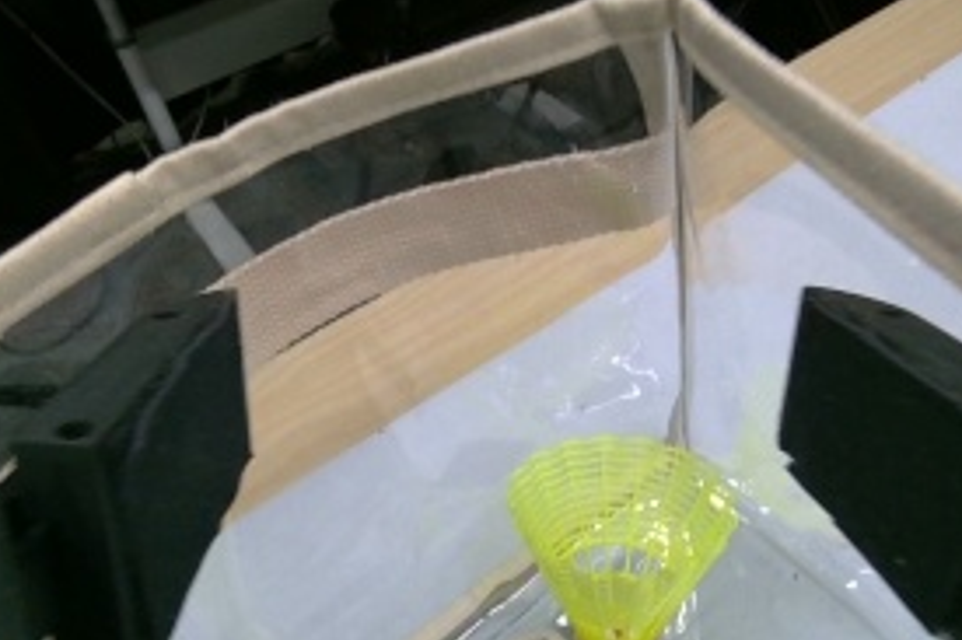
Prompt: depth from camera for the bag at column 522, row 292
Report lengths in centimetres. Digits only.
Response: 39.1

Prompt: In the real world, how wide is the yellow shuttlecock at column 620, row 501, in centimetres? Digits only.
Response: 6.0

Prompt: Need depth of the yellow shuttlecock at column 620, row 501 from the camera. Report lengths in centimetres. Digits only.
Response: 23.6

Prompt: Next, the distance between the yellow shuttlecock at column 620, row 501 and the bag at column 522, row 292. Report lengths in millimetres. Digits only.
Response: 172

